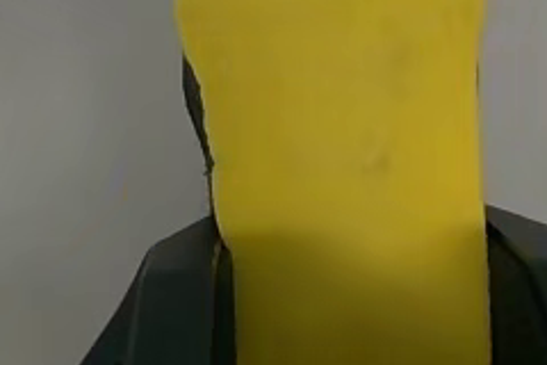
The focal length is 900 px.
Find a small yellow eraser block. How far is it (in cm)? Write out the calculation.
Position in the image: (331, 55)
Endpoints: (233, 268), (484, 255)
Size in the image = √((484 - 233)² + (268 - 255)²) = 251 px
True size ≈ 2.3 cm
Distance = focal length × true size / size in the image = 900 × 2.3 / 251 = 8.2 cm
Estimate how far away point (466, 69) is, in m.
0.09
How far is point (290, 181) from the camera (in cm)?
8.6
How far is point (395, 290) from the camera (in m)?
0.08
